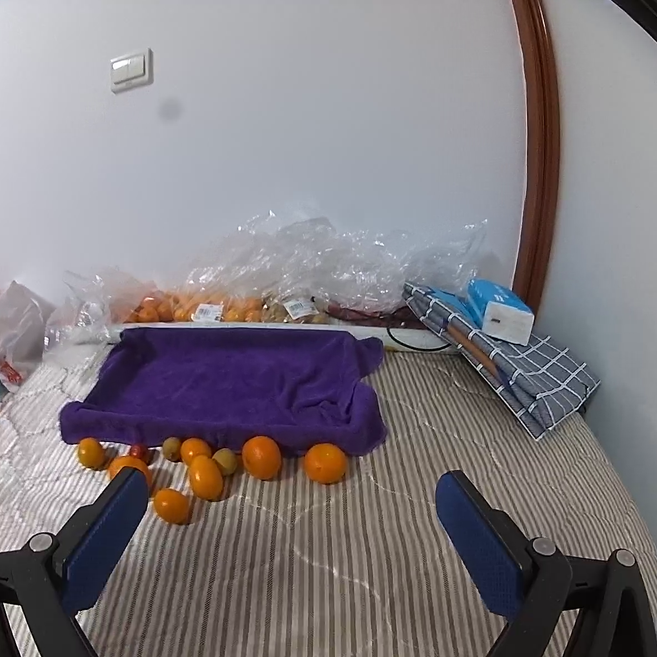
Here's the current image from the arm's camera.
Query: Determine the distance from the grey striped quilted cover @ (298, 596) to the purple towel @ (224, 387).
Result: Roughly 27.8 centimetres in a straight line.
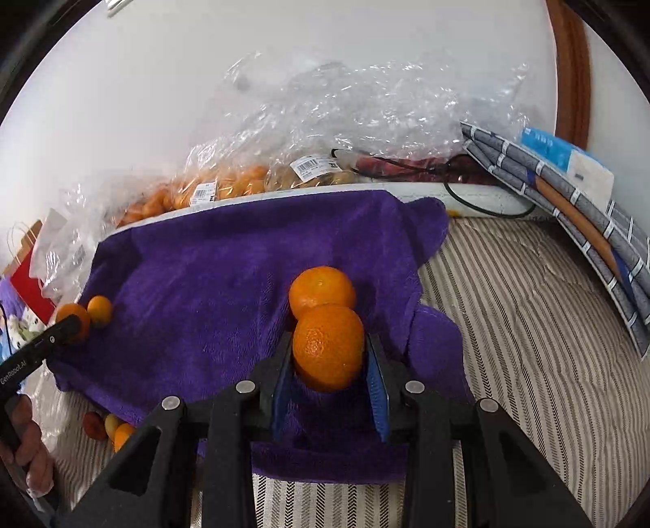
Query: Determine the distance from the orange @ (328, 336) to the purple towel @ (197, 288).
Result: Roughly 15.4 centimetres in a straight line.
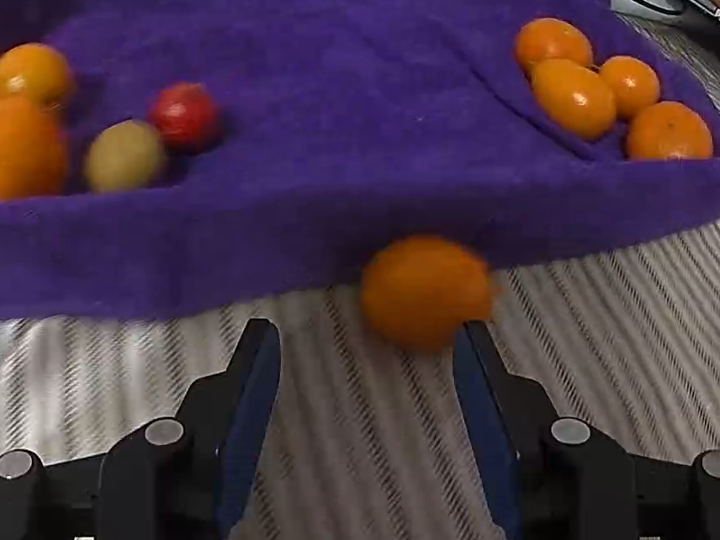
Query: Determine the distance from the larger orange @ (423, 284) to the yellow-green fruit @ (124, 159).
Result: Roughly 9.6 centimetres in a straight line.
